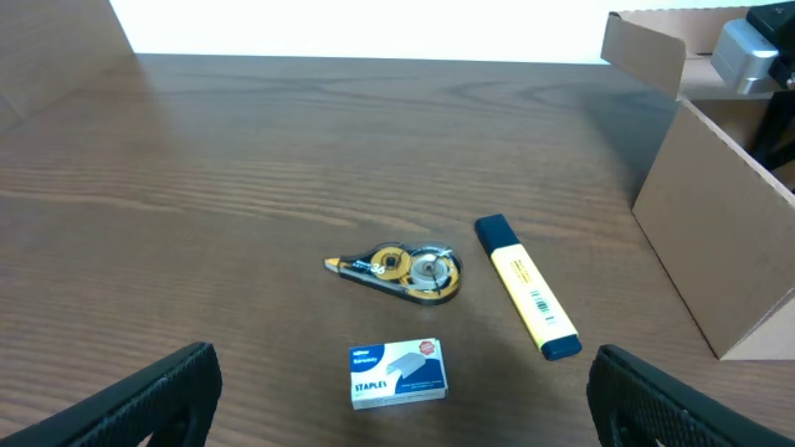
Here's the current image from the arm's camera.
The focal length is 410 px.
Where does the yellow highlighter near <553, 333> sit, left or right, with respect to the gripper?
=> right
Forward gap along the approach axis between gripper tips and the yellow highlighter near <553, 333> (m)? Number only.
=> 0.116
